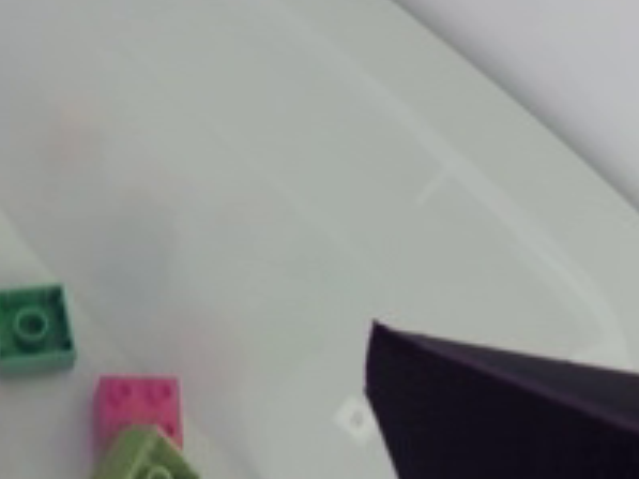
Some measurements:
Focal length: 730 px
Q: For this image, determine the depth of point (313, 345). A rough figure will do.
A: 23 cm
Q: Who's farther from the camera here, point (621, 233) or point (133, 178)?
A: point (621, 233)
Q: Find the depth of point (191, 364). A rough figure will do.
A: 29 cm
